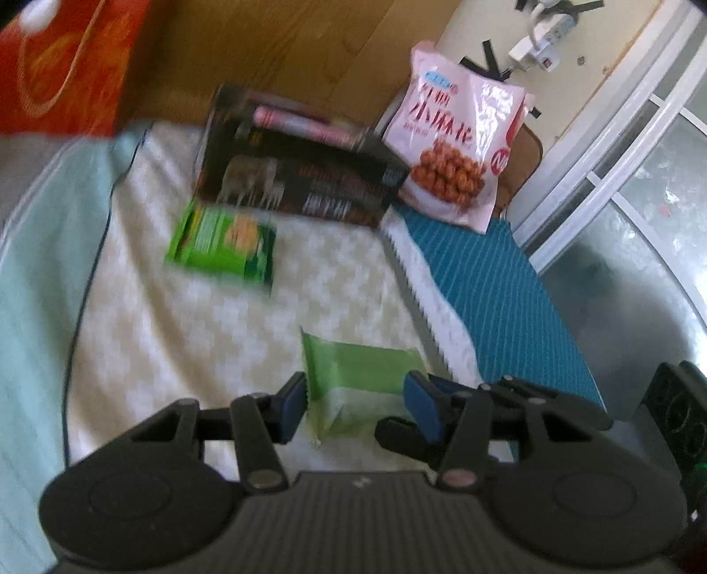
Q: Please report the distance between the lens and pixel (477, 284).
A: 15.5 in.
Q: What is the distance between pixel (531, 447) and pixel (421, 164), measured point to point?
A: 16.1 in.
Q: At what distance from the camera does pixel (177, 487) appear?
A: 2.0 in.
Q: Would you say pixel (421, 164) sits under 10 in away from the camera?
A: No.
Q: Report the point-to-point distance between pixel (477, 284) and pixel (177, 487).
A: 15.4 in.
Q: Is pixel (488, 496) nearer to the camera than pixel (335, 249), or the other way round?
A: Pixel (488, 496).
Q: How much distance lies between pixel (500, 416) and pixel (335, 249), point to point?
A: 9.3 in.
